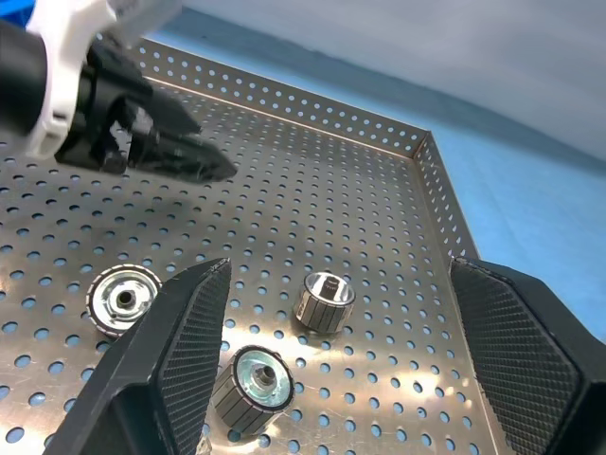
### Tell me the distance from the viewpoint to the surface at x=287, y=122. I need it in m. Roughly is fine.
Approximately 0.43 m.

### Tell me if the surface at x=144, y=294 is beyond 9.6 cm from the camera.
Yes.

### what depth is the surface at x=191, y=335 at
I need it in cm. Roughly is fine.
Approximately 7 cm.

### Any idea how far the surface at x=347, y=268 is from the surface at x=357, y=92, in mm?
Approximately 337 mm.

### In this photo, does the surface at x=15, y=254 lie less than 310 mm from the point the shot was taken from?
Yes.

